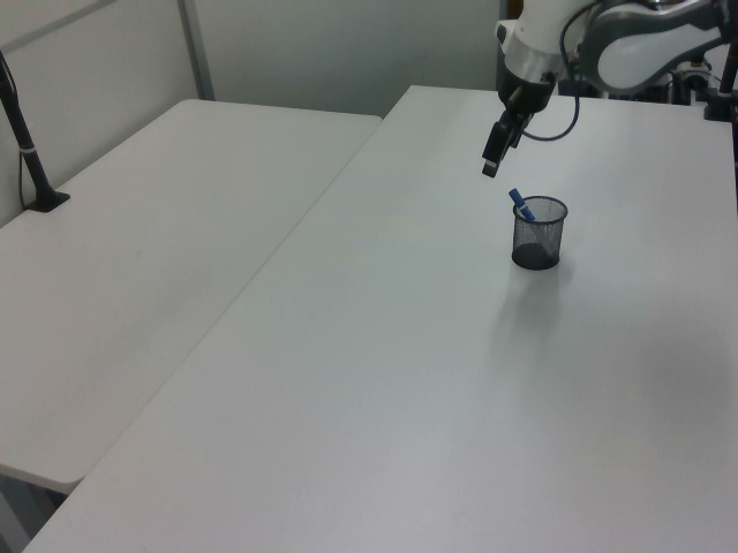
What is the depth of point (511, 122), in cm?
102.4
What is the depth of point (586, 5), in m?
0.884
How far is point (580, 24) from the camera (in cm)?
91.0
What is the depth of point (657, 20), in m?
0.803
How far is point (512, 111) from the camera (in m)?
1.012
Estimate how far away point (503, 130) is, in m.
1.006
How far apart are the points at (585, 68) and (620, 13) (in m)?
0.072
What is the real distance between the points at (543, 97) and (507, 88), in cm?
5.2
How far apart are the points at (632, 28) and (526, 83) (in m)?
0.211
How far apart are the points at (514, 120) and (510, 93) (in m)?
0.041
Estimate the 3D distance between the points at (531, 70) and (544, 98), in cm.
6.1
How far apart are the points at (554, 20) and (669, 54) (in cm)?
15.3
